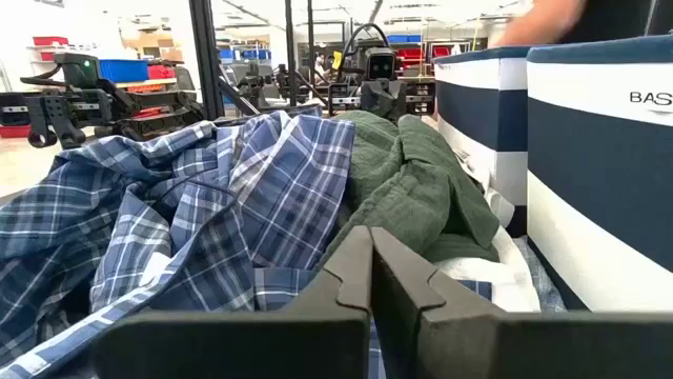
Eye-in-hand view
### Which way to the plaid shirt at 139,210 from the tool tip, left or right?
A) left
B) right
A) left

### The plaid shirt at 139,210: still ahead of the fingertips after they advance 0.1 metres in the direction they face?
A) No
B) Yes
B) Yes

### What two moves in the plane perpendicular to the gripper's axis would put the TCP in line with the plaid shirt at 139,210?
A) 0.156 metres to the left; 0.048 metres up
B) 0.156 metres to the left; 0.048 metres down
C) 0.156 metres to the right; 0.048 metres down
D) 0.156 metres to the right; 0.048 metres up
B) 0.156 metres to the left; 0.048 metres down

